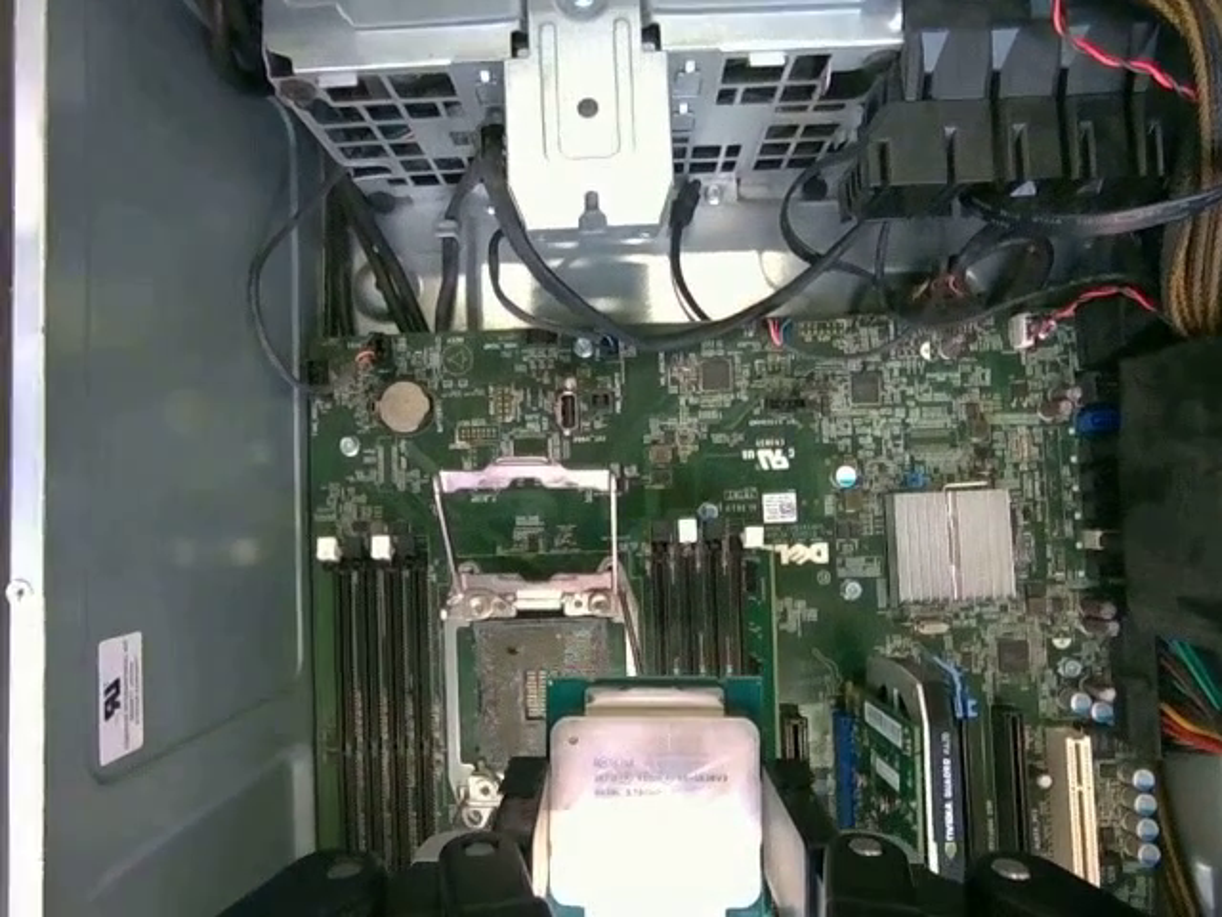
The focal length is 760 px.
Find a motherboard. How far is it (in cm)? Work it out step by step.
Pixel: (833, 514)
Edge pixels: (314, 613), (1112, 613)
Apparent size = 1112 - 314 = 798 px
Real size ≈ 30.5 cm
Distance = focal length * real size / apparent size = 760 * 30.5 / 798 = 29.0 cm
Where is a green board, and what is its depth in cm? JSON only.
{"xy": [739, 430], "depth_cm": 29.8}
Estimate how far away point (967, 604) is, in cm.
29.3
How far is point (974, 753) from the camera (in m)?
0.286
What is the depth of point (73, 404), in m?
0.163
